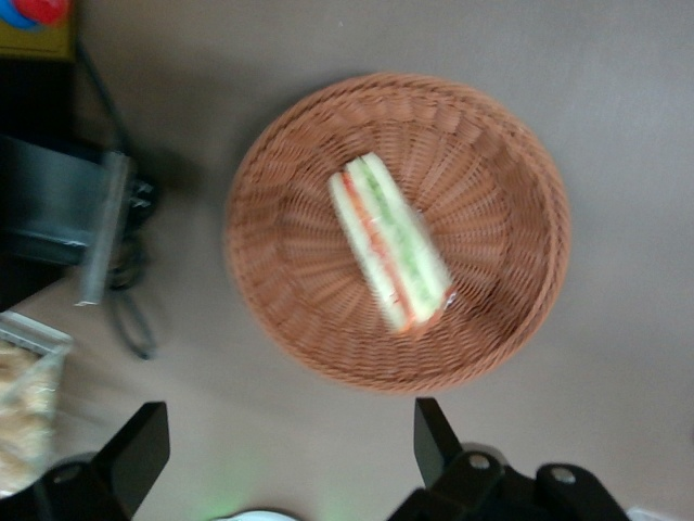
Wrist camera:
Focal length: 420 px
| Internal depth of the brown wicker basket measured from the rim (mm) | 40 |
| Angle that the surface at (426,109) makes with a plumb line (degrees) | 50 |
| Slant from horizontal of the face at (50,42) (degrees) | 82 |
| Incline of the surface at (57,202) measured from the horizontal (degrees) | 17 |
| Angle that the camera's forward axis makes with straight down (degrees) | 24 |
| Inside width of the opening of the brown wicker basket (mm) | 274 |
